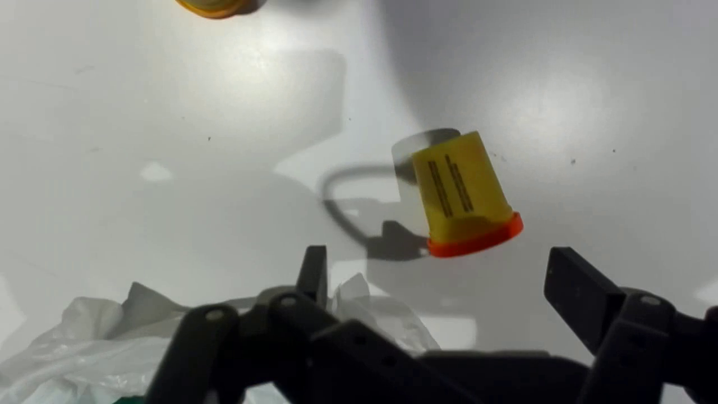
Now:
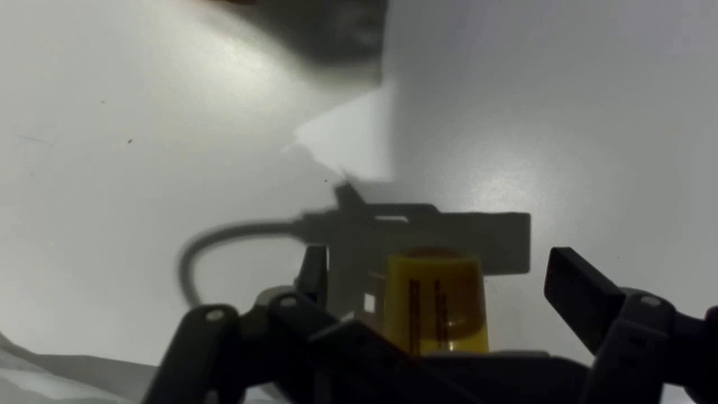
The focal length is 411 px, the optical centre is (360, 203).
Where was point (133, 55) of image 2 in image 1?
[196, 71]
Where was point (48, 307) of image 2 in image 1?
[198, 267]
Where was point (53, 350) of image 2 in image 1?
[211, 296]
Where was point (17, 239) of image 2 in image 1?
[165, 225]
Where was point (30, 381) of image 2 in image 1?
hidden
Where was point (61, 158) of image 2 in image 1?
[174, 160]
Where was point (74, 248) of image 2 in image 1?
[202, 220]
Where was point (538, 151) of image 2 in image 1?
[506, 33]
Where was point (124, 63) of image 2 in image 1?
[192, 79]
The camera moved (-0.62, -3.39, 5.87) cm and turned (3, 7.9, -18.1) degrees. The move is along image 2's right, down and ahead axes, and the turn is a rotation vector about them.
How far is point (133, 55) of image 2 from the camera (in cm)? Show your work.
In image 1: (196, 71)
Lens distortion: small
With the camera's turn undone = (196, 71) rotated by (-3, -7.9, 18.1) degrees = (180, 32)
Shift in x = 180 - 133 = 47 px
Pixels from centre = 180 - 360 = -180 px
Depth = (focal length * move right - pixels from centre * move ahead) / shift = (411 * (-0.62) - (-180) * 5.87) / 47 = (-254.82 - (-1056.6)) / 47 = 801.78 / 47 = 17.1 cm
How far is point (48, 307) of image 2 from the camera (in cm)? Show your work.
In image 1: (198, 267)
Lens distortion: small
With the camera's turn undone = (198, 267) rotated by (-3, -7.9, 18.1) degrees = (111, 227)
Shift in y = 227 - 307 = -80 px
Pixels from centre = 227 - 203 = 24 px
Depth = (focal length * move down - pixels from centre * move ahead) / shift = (411 * (-3.39) - 24 * 5.87) / (-80) = (-1393.29 - 140.88) / (-80) = -1534.17 / (-80) = 19.2 cm
